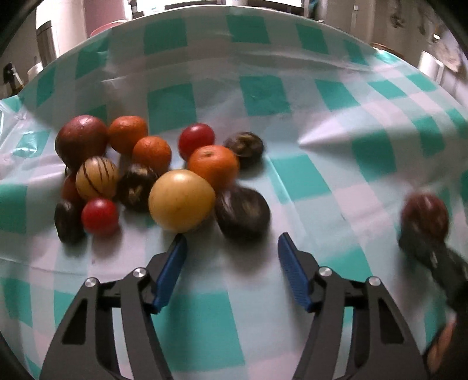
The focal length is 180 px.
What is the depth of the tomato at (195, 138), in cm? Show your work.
True size ≈ 3.6 cm
Edges: (178, 149), (211, 128)
Size in pixels = √((211 - 178)² + (149 - 128)²) = 39 px
Depth = focal length · true size / size in pixels = 180 · 3.6 / 39 = 16.6 cm
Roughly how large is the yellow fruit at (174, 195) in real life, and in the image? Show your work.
True size ≈ 3.9 cm
Edges: (158, 179), (201, 221)
Size in pixels = √((201 - 158)² + (221 - 179)²) = 60 px
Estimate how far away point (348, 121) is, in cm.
17.8
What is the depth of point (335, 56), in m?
0.202
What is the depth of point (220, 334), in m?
0.086
